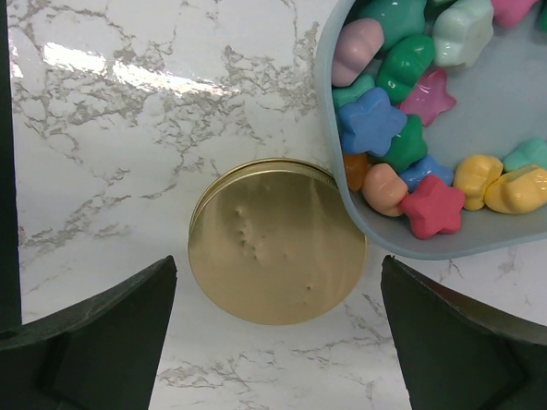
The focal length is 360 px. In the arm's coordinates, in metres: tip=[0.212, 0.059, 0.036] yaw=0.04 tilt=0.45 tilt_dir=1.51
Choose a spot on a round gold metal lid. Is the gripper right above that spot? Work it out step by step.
Round gold metal lid: at (276, 242)
Spot straight below the gripper: (276, 256)
Offset right in the picture ~ 0.000 m
Offset up in the picture ~ 0.008 m
Picture right, in the arm's axes = (cos(yaw), sin(yaw)) = (cos(0.04), sin(0.04)) = (0.999, 0.040)
Picture up, in the arm's axes = (-sin(yaw), cos(yaw)) = (-0.040, 0.999)
Move = offset right * picture right + offset up * picture up = 0.000 * (0.999, 0.040) + 0.008 * (-0.040, 0.999) = (0.000, 0.008) m
Target = tip + move = (0.212, 0.059) + (0.000, 0.008) = (0.212, 0.067) m
Length of the move = sqrt(0.000**2 + 0.008**2) = 0.008 m
Lined up (within 0.02 m)? 0.008 < 0.02, so yes
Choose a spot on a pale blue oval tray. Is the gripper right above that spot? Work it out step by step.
Pale blue oval tray: at (533, 102)
Spot straight below the gripper: (276, 256)
Offset right in the picture ~ 0.107 m
Offset up in the picture ~ 0.065 m
Picture right, in the arm's axes = (cos(yaw), sin(yaw)) = (cos(0.04), sin(0.04)) = (0.999, 0.040)
Picture up, in the arm's axes = (-sin(yaw), cos(yaw)) = (-0.040, 0.999)
Move = offset right * picture right + offset up * picture up = 0.107 * (0.999, 0.040) + 0.065 * (-0.040, 0.999) = (0.104, 0.069) m
Target = tip + move = (0.212, 0.059) + (0.104, 0.069) = (0.316, 0.128) m
Length of the move = sqrt(0.104**2 + 0.069**2) = 0.125 m
Lined up (within 0.02 m)? 0.125 >= 0.02, so no
